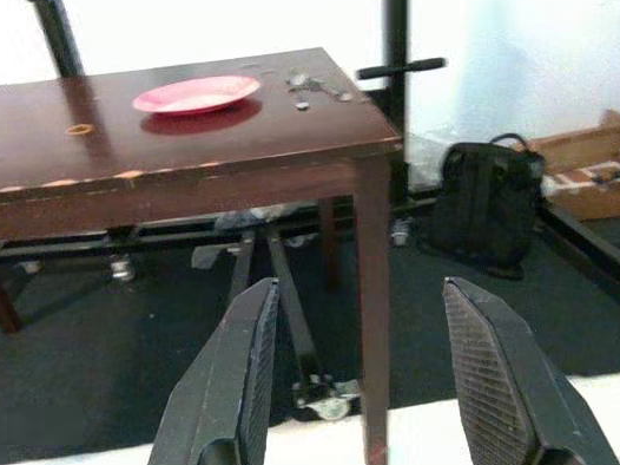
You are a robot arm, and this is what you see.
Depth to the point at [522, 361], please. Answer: 77 mm or so.
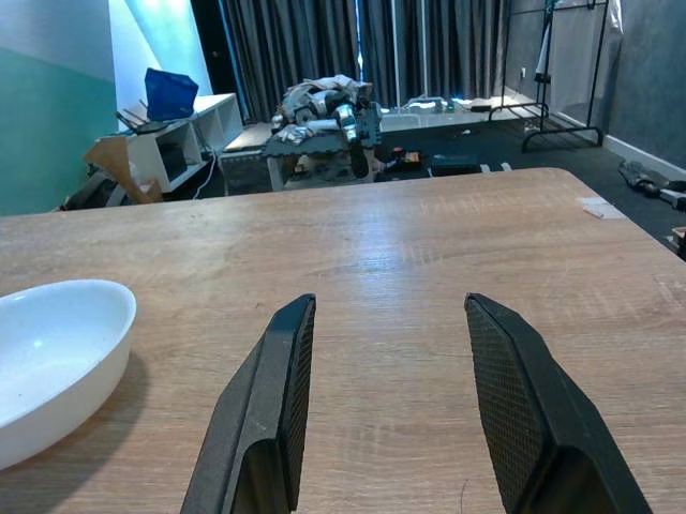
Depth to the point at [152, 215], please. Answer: 572 mm or so.
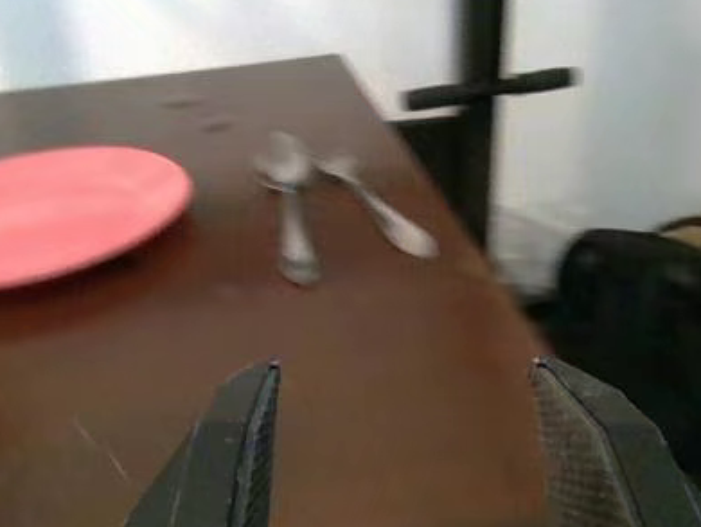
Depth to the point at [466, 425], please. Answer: 281 mm or so.
